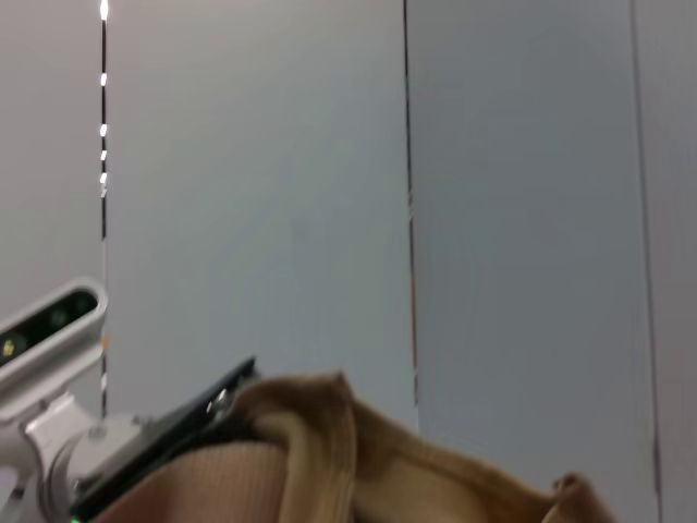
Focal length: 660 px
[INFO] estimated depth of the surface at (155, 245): 31.7 in
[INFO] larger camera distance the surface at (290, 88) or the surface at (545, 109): the surface at (290, 88)
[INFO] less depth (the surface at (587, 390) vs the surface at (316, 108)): the surface at (587, 390)
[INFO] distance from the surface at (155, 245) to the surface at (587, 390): 20.3 in
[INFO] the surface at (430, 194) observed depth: 35.1 in
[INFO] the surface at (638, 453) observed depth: 22.5 in
